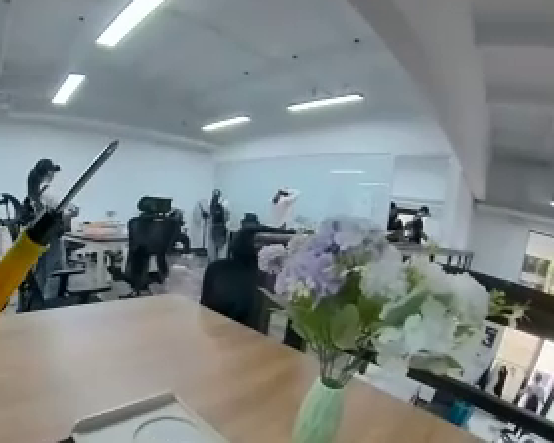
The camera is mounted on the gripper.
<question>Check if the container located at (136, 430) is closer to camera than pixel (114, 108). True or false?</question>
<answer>True</answer>
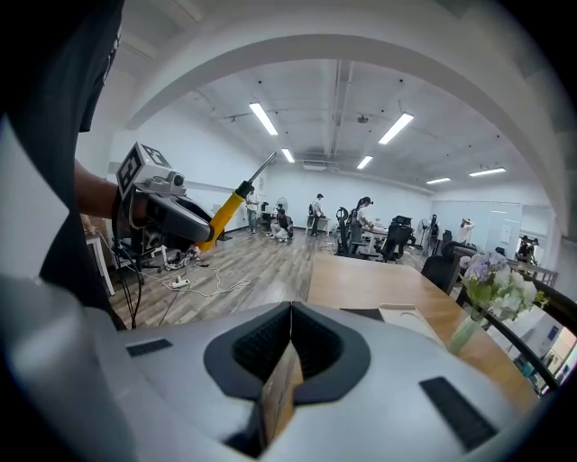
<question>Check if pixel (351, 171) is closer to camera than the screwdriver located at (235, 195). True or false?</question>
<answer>False</answer>
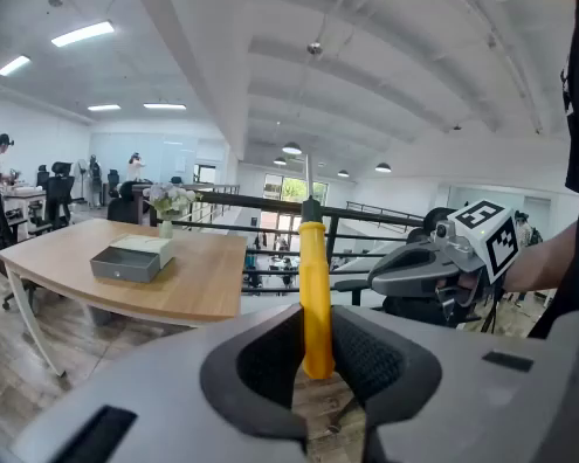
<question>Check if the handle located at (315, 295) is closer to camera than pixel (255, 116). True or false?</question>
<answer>True</answer>
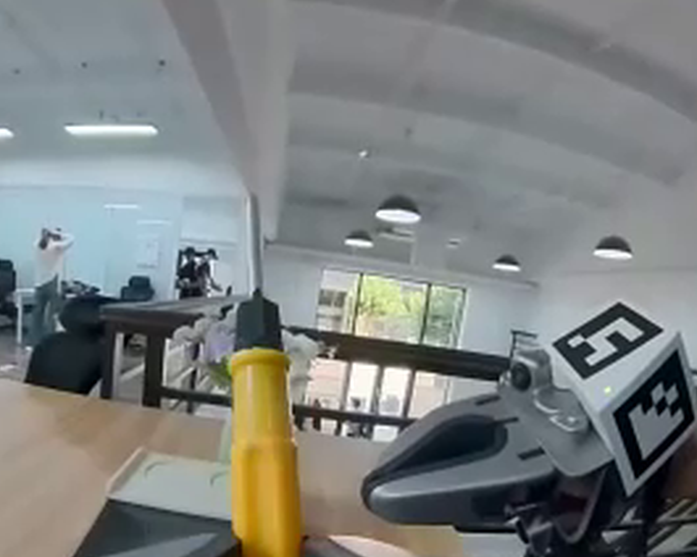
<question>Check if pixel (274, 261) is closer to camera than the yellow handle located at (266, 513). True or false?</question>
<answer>False</answer>
